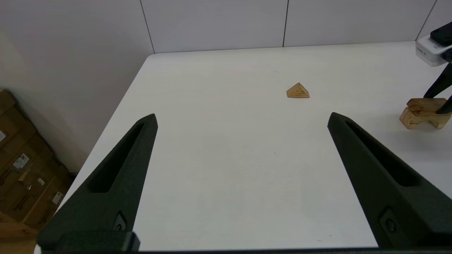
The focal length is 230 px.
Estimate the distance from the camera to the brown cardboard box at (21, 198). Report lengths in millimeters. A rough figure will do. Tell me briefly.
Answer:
The brown cardboard box at (21, 198) sits about 945 millimeters away.
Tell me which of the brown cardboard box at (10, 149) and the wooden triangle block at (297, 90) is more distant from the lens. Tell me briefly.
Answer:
The brown cardboard box is deeper.
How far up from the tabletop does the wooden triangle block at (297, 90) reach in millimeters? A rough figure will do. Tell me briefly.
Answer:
Its top is 17 millimeters up.
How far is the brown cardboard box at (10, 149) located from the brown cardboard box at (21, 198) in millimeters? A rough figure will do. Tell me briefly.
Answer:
Somewhere around 219 millimeters.
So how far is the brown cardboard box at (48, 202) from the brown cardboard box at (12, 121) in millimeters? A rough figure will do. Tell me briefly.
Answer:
About 437 millimeters apart.
